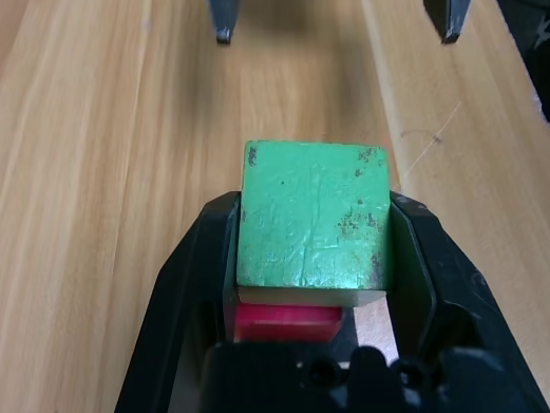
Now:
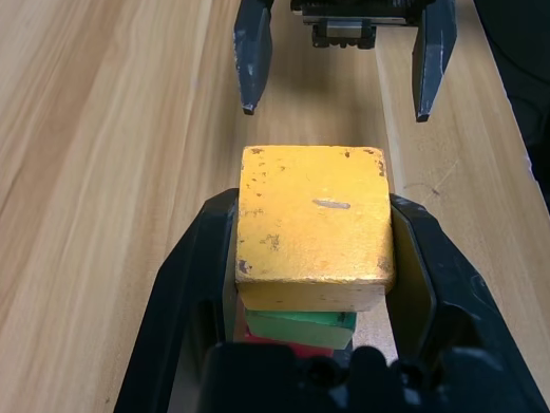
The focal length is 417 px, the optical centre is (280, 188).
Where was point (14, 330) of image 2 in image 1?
out of view
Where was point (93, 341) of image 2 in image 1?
[33, 342]
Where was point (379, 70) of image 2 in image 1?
[363, 0]
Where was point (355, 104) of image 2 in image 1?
[338, 43]
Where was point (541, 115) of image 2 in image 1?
hidden
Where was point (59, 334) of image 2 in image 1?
out of view
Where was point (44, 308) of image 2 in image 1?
out of view
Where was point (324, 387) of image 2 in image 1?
on the gripper
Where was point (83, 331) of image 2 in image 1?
[21, 330]
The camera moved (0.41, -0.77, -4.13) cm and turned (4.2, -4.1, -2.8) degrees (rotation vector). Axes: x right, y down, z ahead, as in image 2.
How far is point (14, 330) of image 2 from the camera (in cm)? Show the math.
Same point in image 1: out of view, so can't triangulate
Estimated depth ≈ 21.7 cm
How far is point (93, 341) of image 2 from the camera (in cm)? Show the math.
Same point in image 1: (33, 342)
Lens distortion: small
With the camera's turn undone = (33, 342) rotated by (-4.2, 4.1, 2.8) degrees = (58, 359)
Disparity in x = 58 - 93 = -35 px
Pixels from centre = 58 - 280 = -222 px
Depth = (focal length × move right - pixels from centre × move ahead) / disparity = (417 × 0.41 - (-222) × (-4.13)) / (-35) = (170.97 - 916.86) / (-35) = -745.89 / (-35) = 21.3 cm
